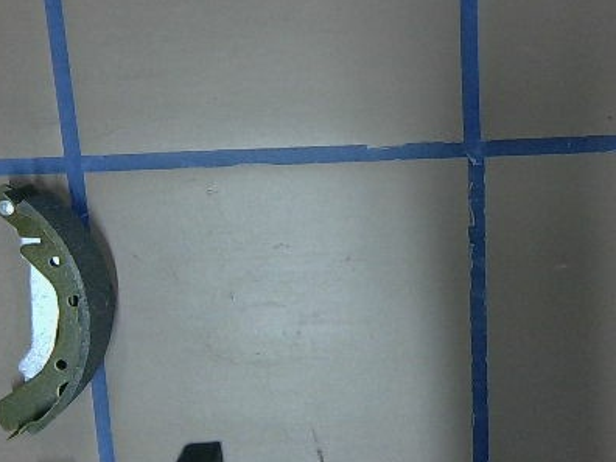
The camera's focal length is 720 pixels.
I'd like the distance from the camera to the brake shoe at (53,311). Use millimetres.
457 millimetres

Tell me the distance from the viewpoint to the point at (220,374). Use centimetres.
46.5 centimetres

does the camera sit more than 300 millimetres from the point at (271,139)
yes

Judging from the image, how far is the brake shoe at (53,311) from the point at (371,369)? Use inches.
7.7 inches

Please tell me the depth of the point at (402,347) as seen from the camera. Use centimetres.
44.7 centimetres

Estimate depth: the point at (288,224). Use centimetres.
43.8 centimetres

